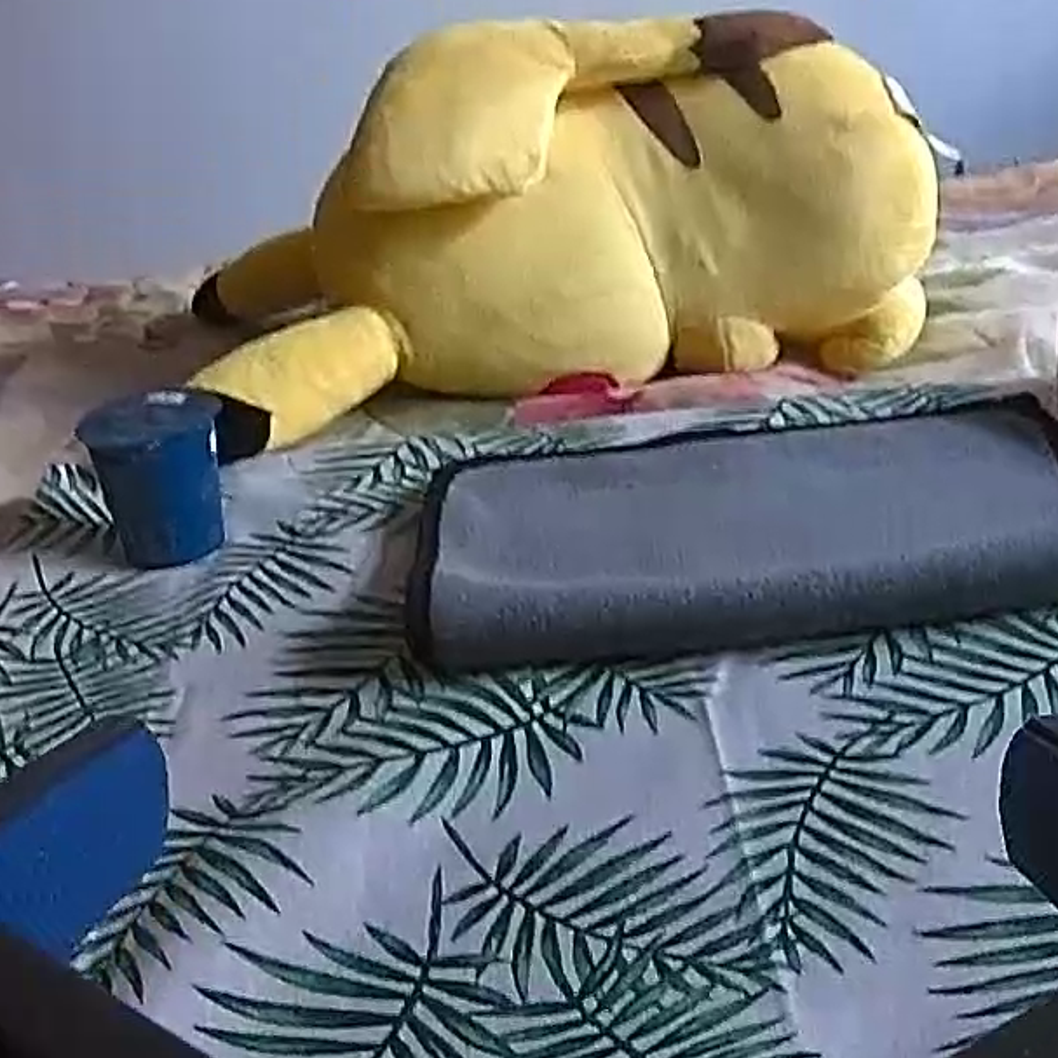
Q: Check the length of the blue cup located at 149,443.
a. 134 mm
b. 82 mm
A: b.
Q: Please determine how far apart the yellow plush toy located at 701,192 and the grey towel located at 818,530 are.
a. 210 mm
b. 310 mm
c. 458 mm
A: b.
